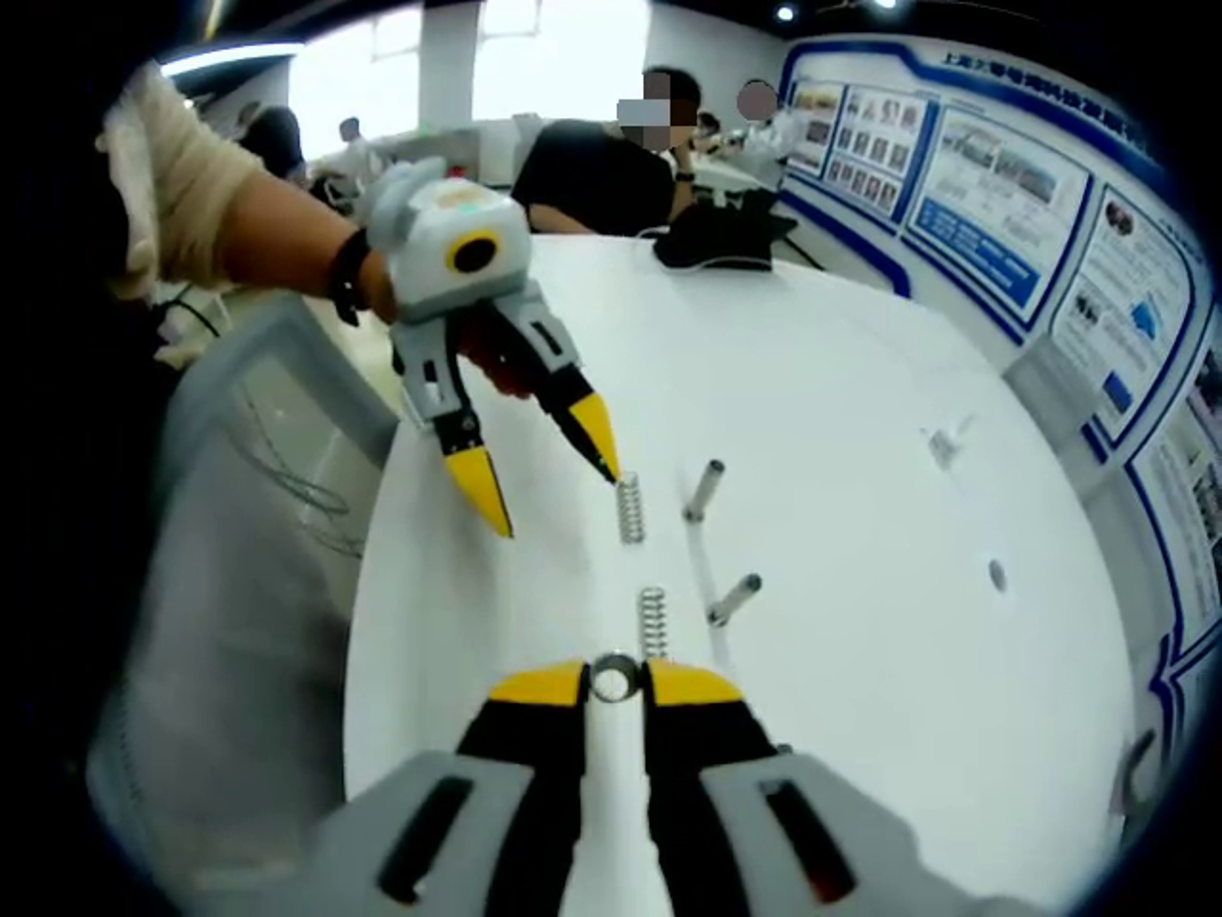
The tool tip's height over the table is 10.6 centimeters.
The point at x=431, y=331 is 12.7 centimeters above the table.
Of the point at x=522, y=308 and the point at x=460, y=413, the point at x=522, y=308 is higher.
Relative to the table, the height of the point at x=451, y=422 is 10.1 centimeters.
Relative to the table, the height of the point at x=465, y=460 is 9.3 centimeters.
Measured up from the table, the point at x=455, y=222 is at 19.0 centimeters.
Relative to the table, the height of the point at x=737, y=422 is 0.0 centimeters.
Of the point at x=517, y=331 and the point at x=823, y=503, the point at x=517, y=331 is higher.
